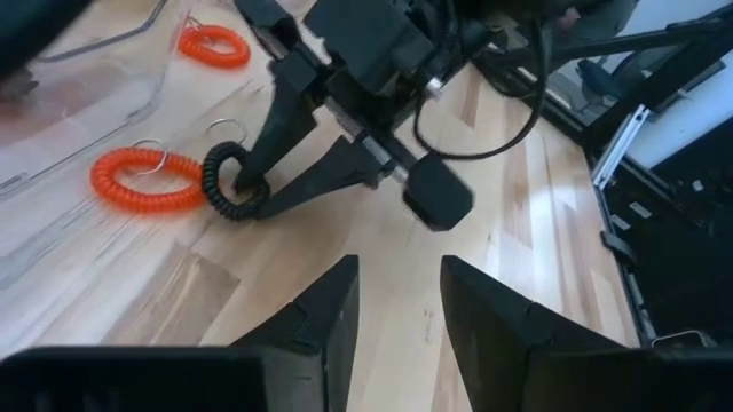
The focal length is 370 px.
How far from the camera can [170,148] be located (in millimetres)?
228

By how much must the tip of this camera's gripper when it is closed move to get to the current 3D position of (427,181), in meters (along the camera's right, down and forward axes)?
(0.024, -0.036, 0.108)

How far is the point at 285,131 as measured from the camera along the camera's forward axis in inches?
8.67

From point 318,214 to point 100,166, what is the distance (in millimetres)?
128

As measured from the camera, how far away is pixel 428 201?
217 mm

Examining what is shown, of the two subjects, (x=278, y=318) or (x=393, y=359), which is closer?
(x=278, y=318)

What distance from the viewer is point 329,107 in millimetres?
228

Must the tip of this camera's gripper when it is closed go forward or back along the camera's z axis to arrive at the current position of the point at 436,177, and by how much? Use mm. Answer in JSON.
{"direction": "forward", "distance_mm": 109}

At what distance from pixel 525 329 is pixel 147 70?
287mm

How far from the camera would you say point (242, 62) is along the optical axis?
308 millimetres

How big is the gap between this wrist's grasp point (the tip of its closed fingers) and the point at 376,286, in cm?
14.3

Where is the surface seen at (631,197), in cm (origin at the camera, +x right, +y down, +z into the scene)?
(49.3, -2.3, 69.0)

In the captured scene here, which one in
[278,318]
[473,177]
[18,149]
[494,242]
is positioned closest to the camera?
[278,318]

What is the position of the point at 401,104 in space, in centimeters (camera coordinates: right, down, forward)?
(1.8, -5.7, 20.3)

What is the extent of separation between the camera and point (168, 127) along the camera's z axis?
0.776 ft

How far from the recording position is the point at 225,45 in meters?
0.31

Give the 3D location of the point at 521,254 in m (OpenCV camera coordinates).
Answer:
(0.150, 0.044, 0.362)

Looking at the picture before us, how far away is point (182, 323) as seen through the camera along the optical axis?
176mm

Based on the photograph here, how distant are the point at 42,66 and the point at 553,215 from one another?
1.591ft

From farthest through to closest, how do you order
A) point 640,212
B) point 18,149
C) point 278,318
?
point 640,212, point 18,149, point 278,318

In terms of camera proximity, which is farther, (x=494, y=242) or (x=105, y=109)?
(x=494, y=242)

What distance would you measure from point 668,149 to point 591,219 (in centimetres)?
329.6

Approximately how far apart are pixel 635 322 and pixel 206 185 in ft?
1.46

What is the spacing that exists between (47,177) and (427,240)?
0.798 ft

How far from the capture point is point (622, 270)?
0.46 meters

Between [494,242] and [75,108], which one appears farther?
[494,242]

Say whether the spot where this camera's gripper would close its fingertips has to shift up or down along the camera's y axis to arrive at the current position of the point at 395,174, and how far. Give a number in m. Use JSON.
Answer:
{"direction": "up", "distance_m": 0.040}
